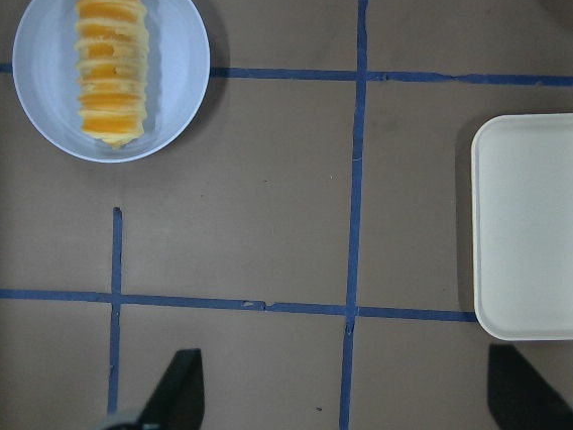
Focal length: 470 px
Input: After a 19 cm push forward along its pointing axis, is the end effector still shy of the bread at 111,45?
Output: yes
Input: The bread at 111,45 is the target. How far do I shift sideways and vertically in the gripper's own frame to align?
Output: 7.7 in left and 6.2 in up
